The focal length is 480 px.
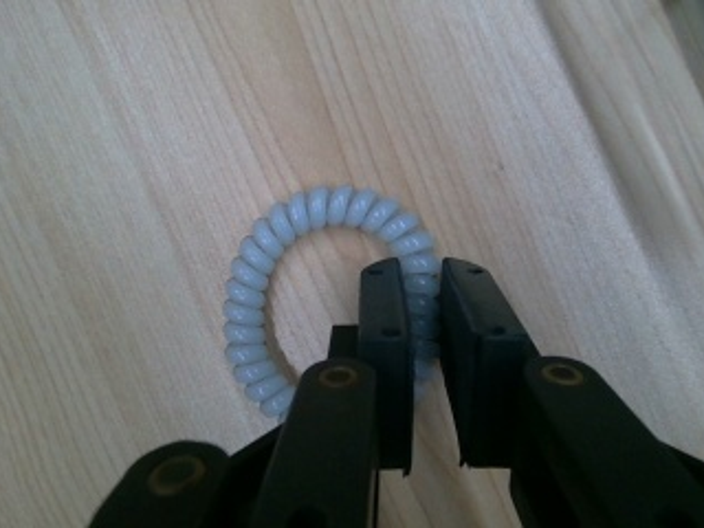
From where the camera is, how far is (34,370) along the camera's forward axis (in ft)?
0.38

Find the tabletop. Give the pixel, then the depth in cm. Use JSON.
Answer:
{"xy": [80, 166], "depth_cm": 11.5}

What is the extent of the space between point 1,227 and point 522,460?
123mm

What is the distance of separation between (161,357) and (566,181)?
4.04 inches

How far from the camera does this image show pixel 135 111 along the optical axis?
0.11 meters

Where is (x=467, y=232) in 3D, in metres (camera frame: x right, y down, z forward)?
(0.027, -0.007, 0.109)

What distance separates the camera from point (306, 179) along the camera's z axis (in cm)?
11.1

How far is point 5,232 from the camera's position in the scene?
116 millimetres

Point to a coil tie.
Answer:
(289, 273)

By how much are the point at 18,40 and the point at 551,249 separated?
0.13 meters

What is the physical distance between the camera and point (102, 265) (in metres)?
0.12

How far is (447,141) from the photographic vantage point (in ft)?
0.36

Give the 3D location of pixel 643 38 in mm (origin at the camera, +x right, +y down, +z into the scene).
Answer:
(67, -52, 106)

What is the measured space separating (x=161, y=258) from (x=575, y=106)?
0.10m

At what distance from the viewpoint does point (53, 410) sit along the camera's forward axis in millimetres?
117

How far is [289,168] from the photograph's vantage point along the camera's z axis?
11.2 cm
